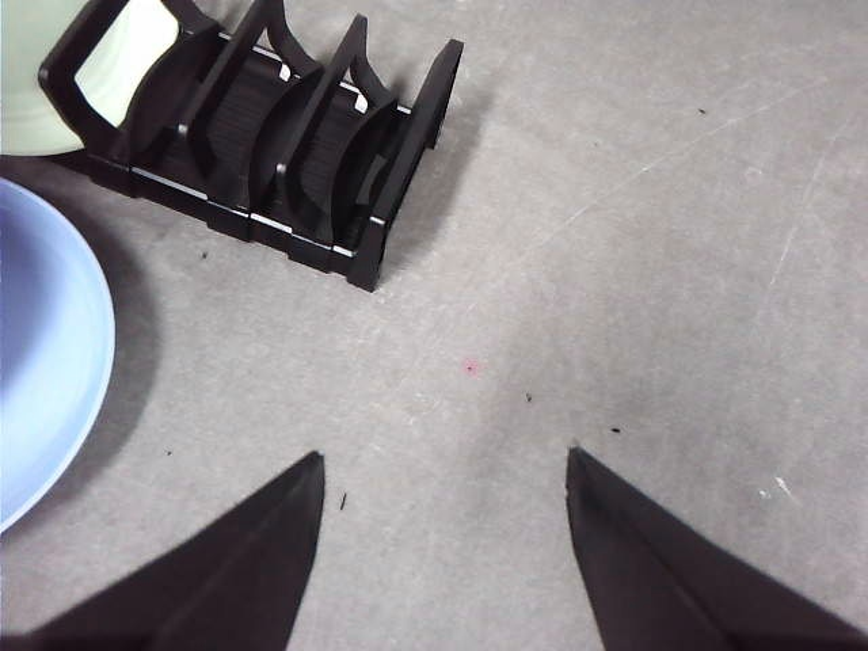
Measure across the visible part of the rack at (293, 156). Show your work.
Physical span ~ 16.9 cm
Edges: (67, 29), (416, 166)
Span in pixels = sqrt((416 - 67)**2 + (166 - 29)**2) = 375 px
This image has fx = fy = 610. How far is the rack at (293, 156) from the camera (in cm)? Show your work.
Distance from the camera = focal length * physical span / span in pixels = 610 * 16.9 / 375 = 27.5 cm
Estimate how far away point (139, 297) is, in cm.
32.5
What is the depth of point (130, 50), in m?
0.351
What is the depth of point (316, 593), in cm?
29.3
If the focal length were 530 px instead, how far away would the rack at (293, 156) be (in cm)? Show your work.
Distance from the camera = focal length * physical span / span in pixels = 530 * 16.9 / 375 = 23.9 cm
